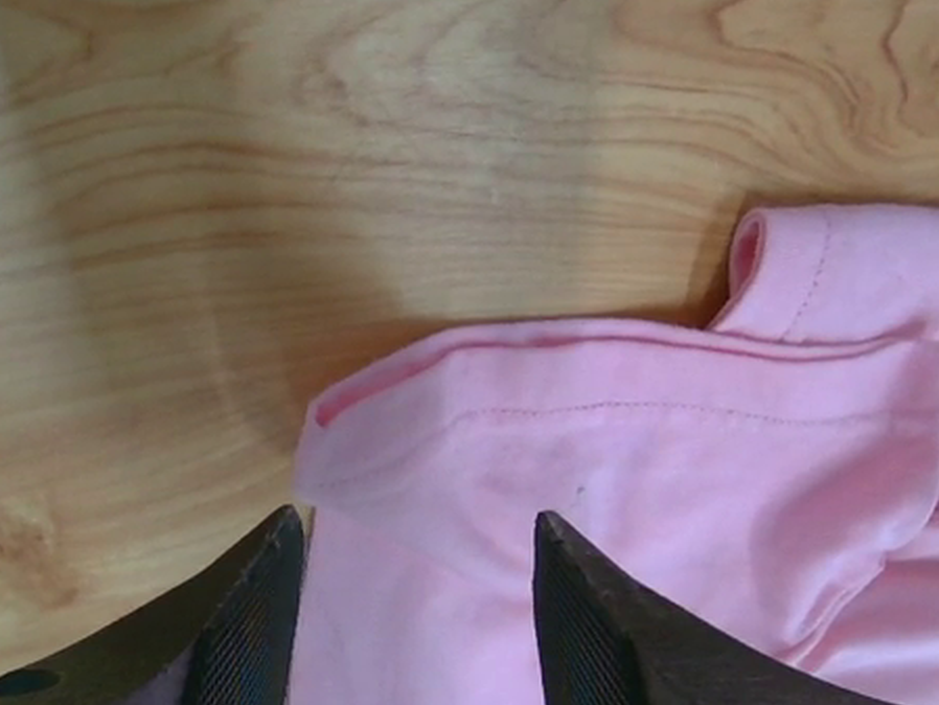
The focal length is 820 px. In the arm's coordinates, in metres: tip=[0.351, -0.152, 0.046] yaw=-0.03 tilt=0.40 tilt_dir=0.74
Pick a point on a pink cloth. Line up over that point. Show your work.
Pink cloth: pixel (837, 471)
Going straight down, the gripper lands at: (375, 446)
Gap right in the image ≈ 0.118 m
Gap up in the image ≈ -0.023 m
Image right, in the arm's axes = (cos(yaw), sin(yaw)) = (cos(-0.03), sin(-0.03)) = (1.000, -0.030)
Image up, in the arm's axes = (-sin(yaw), cos(yaw)) = (0.030, 1.000)
Move = gap right * image right + gap up * image up = 0.118 * (1.000, -0.030) + (-0.023) * (0.030, 1.000) = (0.117, -0.027) m
Target = tip + move = (0.351, -0.152) + (0.117, -0.027) = (0.468, -0.179) m
Distance to move = sqrt(0.117^2 + (-0.027)^2) = 0.120 m
Lined up already (within 0.02 m)? 0.120 >= 0.02, so no
